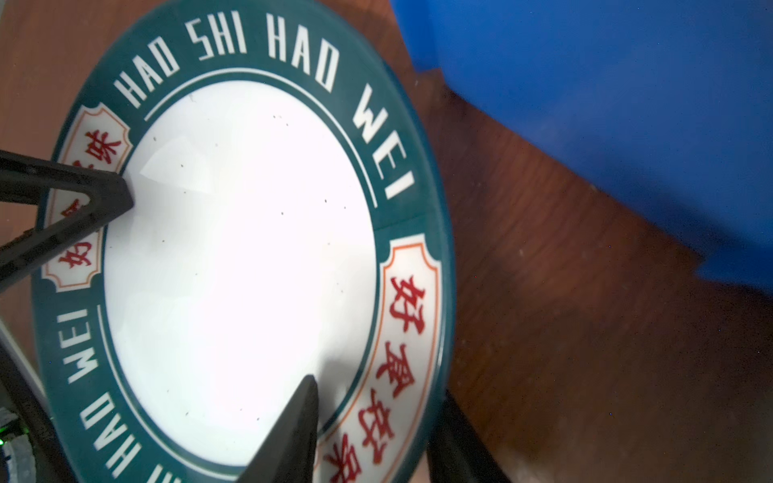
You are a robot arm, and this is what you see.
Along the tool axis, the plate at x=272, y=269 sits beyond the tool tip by 1.1 in.
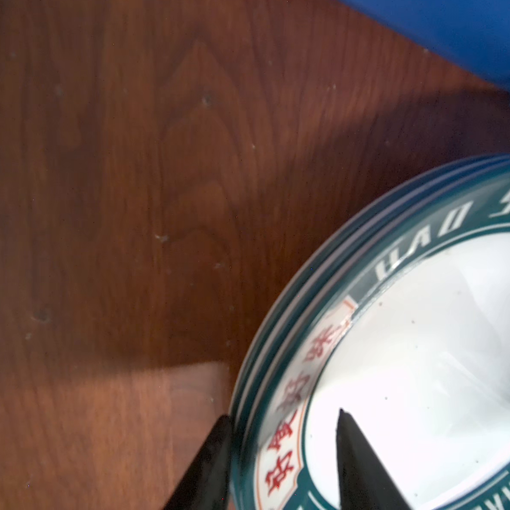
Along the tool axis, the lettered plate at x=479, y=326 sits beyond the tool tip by 1.6 in.
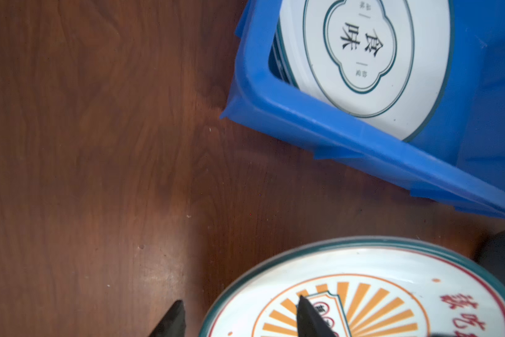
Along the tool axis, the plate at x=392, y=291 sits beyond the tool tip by 1.1 in.
